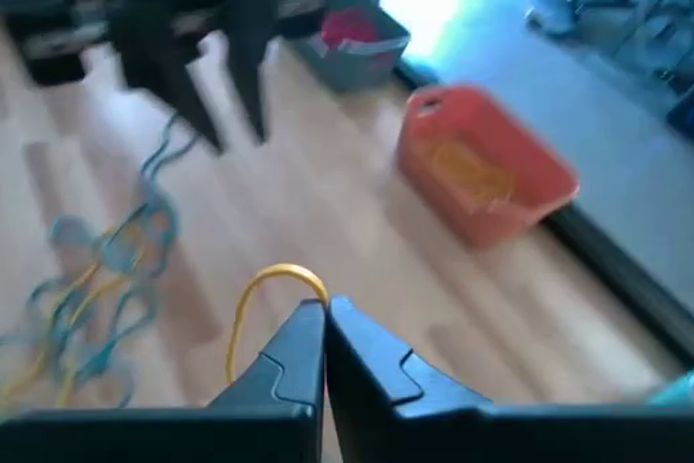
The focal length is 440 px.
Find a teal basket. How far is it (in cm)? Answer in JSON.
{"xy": [351, 66], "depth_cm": 45.5}
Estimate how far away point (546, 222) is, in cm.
41.6
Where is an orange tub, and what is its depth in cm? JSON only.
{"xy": [495, 181], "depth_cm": 43.5}
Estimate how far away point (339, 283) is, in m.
0.345
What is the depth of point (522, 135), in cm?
40.7
